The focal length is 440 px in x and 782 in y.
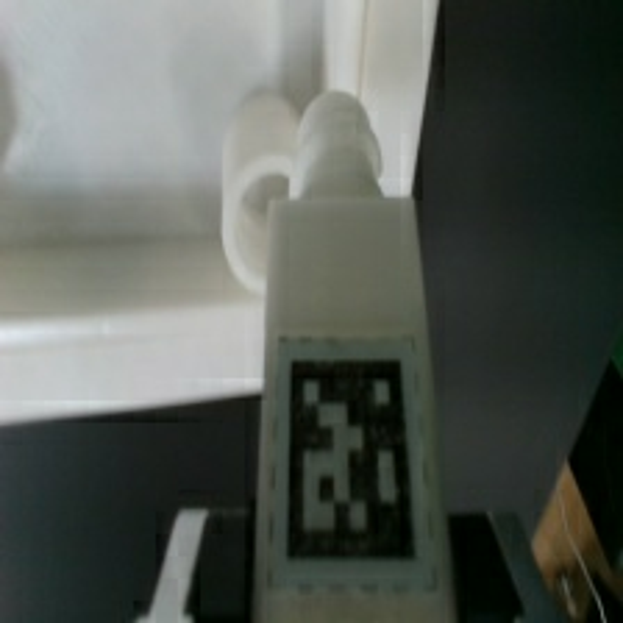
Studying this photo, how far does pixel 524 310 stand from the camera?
0.21m

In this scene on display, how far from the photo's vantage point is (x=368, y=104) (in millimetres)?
133

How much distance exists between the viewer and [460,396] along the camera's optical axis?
0.761 ft

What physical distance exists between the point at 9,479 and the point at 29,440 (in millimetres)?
19

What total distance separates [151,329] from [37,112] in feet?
0.17

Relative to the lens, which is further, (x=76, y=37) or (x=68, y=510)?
(x=68, y=510)

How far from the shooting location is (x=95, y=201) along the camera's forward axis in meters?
0.16

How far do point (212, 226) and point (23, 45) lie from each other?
66 millimetres

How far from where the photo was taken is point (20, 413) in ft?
0.51

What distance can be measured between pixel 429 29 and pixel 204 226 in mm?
89

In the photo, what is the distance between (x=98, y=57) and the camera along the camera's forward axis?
0.460ft

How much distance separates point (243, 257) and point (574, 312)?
17.3cm

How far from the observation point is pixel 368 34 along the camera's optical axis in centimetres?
12.5

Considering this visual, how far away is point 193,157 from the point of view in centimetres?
15.6

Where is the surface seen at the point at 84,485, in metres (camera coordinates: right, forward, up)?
(-0.113, 0.215, -0.049)

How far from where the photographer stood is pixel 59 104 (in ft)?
0.47

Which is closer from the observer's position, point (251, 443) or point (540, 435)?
point (251, 443)

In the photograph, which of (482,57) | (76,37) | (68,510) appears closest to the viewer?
(76,37)

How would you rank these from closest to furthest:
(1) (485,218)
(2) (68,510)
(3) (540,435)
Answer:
(1) (485,218) < (2) (68,510) < (3) (540,435)

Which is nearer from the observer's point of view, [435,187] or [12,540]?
[435,187]

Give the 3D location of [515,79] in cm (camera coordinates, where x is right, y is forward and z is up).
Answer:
(7.6, 16.8, 4.9)

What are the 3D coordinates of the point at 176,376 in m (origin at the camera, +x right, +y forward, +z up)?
(-0.050, 0.158, -0.014)

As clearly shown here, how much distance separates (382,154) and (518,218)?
0.283 ft
